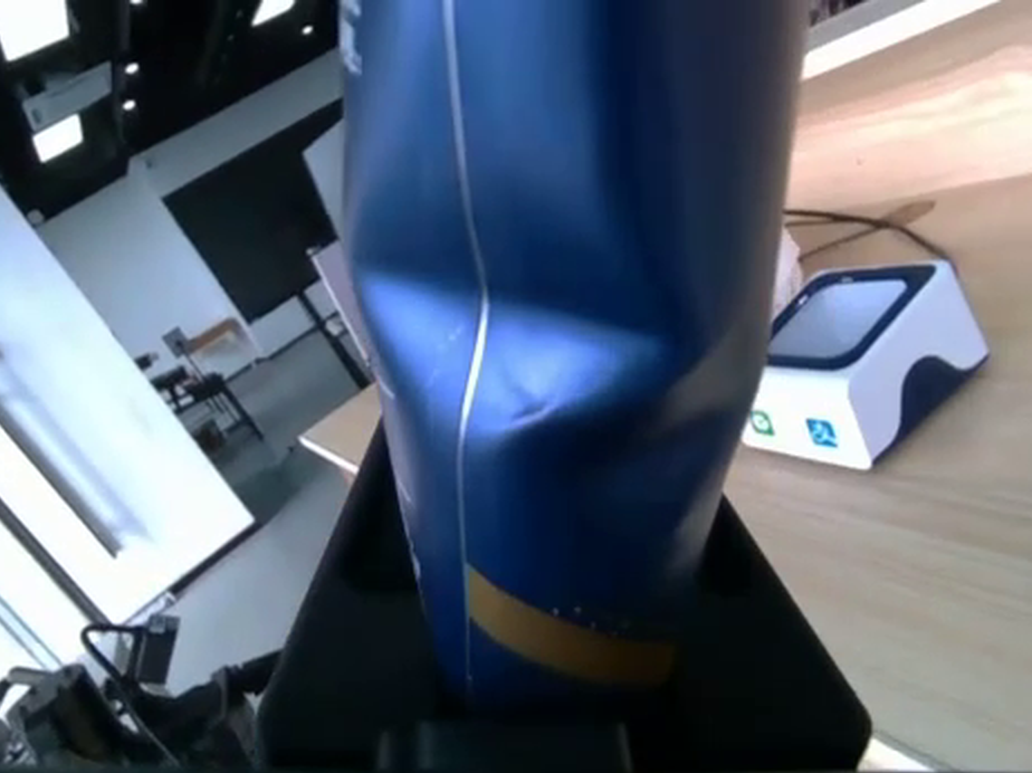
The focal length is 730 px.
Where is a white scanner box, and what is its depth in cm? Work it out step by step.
Position in the image: (878, 349)
Edge pixels: (764, 447), (952, 269)
Size in pixels = sqrt((952 - 764)^2 + (447 - 269)^2) = 259 px
Actual size: about 13.8 cm
Depth = focal length * actual size / size in pixels = 730 * 13.8 / 259 = 38.9 cm
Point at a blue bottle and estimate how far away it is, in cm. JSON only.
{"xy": [570, 123], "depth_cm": 4.4}
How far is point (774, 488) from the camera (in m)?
0.422
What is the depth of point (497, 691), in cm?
6.6
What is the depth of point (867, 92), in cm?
62.9
